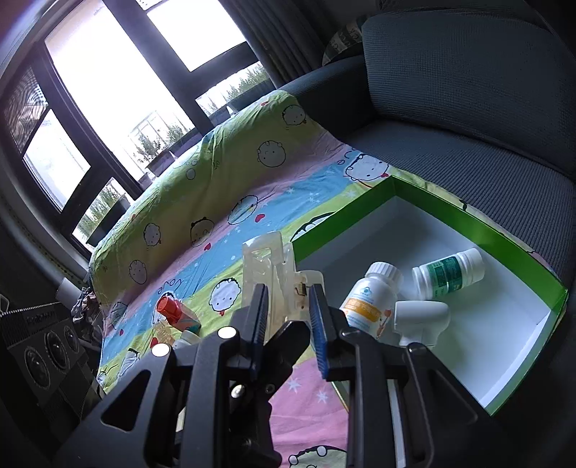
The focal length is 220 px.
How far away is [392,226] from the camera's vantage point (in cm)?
29.7

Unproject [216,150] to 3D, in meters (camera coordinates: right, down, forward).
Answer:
(-0.215, -0.250, 0.591)

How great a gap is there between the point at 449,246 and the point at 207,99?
4.444 feet

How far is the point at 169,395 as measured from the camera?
5.1 cm

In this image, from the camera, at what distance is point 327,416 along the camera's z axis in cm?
16.5

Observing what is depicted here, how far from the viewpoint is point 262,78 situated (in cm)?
112.5

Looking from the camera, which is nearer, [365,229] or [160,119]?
[365,229]

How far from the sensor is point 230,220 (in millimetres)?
558

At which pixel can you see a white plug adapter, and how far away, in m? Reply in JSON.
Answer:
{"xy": [421, 317], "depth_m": 0.156}

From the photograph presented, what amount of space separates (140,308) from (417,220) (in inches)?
27.85

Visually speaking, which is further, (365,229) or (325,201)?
(325,201)

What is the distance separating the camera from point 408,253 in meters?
0.26

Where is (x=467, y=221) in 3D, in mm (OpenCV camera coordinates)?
(186, -15, 176)

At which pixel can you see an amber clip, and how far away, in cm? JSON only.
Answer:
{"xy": [164, 332], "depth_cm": 34.0}

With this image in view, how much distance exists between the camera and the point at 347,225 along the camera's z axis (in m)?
0.28

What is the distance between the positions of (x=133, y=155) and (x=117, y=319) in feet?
3.33

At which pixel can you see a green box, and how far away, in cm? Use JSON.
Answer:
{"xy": [468, 223], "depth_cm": 17.6}

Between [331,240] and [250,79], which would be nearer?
[331,240]

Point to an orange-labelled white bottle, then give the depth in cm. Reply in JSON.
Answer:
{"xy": [367, 302], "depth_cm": 19.0}

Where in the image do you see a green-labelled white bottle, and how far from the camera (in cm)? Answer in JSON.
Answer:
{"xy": [446, 273], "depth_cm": 17.7}

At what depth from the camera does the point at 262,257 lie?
0.15 metres

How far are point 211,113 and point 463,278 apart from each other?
1381 millimetres

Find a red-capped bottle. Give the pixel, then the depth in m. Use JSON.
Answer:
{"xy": [172, 313], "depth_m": 0.324}
